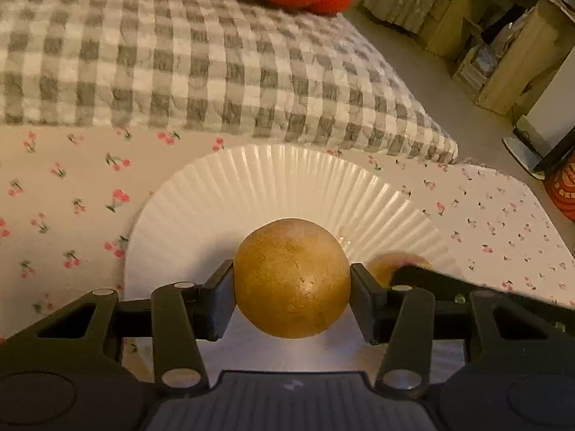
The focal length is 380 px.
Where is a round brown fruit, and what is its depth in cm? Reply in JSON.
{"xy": [291, 267], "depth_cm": 13.3}
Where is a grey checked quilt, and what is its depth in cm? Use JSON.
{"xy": [17, 52], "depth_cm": 20.7}
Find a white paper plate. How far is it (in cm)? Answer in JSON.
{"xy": [193, 224], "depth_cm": 20.2}
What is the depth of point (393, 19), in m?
2.008
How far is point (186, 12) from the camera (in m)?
0.306
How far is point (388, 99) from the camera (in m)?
0.369
